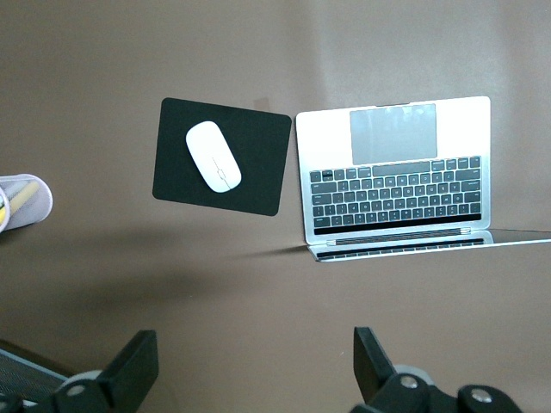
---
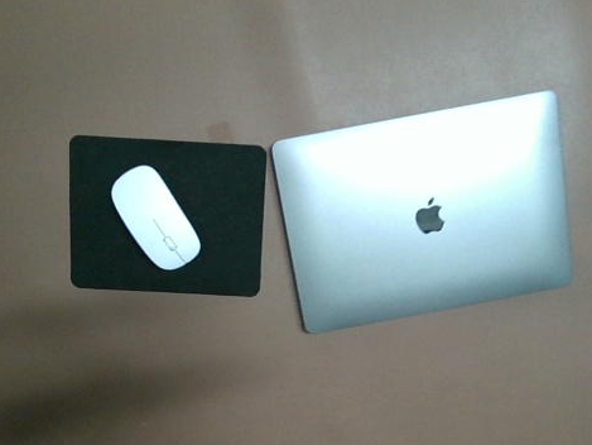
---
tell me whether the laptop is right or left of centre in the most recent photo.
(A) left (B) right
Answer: (B)
